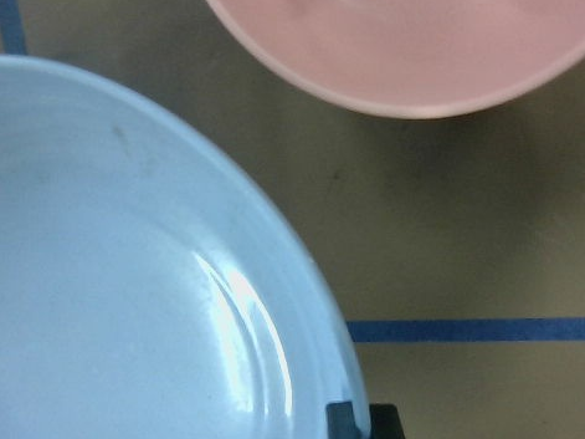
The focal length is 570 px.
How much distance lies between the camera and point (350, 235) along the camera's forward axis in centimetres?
22.6

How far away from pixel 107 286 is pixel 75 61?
9.6cm

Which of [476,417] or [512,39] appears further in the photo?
[476,417]

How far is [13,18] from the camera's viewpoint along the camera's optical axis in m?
0.231

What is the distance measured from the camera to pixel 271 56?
160 mm

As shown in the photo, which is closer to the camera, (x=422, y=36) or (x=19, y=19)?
(x=422, y=36)

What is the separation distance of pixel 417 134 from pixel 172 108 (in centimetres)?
9.5

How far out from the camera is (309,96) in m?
0.215

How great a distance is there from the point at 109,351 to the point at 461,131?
0.145 m

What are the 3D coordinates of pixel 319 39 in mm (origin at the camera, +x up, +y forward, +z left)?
(55, 175, -8)

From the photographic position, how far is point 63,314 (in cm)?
19.4

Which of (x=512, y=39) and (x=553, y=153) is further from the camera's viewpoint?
(x=553, y=153)

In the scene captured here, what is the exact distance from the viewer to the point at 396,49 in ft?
0.581

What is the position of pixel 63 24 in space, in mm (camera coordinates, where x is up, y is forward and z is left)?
(75, 227, 88)

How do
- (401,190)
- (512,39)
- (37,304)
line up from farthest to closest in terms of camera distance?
(401,190) > (37,304) > (512,39)

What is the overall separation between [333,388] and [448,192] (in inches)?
3.54

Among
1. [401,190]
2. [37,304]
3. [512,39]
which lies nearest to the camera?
[512,39]

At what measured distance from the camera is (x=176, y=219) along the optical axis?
0.178m

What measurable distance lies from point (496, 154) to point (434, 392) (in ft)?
0.333

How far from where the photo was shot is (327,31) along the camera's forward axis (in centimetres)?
17.8

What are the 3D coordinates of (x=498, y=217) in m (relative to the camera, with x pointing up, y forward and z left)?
(0.001, 0.213, -0.078)

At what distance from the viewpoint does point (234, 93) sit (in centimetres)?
22.1

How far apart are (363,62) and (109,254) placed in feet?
0.324
